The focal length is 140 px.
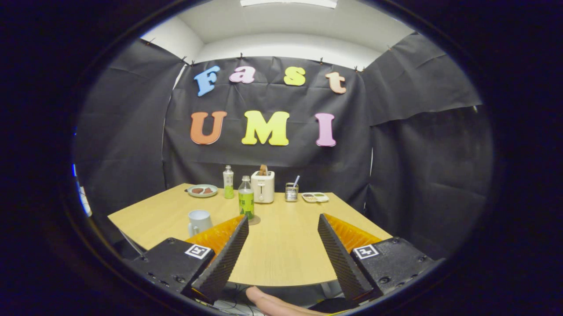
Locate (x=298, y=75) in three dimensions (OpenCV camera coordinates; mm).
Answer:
(115, -869, 1028)

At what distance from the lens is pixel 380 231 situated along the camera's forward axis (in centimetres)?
36.2

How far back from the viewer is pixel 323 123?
41.05 inches

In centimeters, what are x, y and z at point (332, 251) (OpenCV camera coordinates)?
(3.8, 8.4, 8.6)

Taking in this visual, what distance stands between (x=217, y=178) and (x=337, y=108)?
116.0cm

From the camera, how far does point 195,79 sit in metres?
0.931

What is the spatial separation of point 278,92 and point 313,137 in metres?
0.517

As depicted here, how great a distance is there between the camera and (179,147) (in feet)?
3.098

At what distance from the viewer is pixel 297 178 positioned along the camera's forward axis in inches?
35.33

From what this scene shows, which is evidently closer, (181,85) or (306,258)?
(306,258)

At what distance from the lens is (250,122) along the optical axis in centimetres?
102.4

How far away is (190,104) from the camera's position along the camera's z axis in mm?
952

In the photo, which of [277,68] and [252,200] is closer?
[252,200]

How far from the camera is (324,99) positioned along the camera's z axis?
1049mm

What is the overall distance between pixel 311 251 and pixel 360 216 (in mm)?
336

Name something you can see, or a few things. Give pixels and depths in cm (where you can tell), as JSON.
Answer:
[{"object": "round grey coaster", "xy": [255, 220], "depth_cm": 52.8}, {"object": "wooden table", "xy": [281, 250], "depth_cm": 32.9}, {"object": "plate", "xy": [202, 191], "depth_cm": 77.5}, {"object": "small tray", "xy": [315, 198], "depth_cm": 80.4}, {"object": "white cup", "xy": [199, 220], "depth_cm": 34.0}, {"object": "mesh holder", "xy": [291, 191]}]

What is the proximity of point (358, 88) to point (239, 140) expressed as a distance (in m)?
1.203
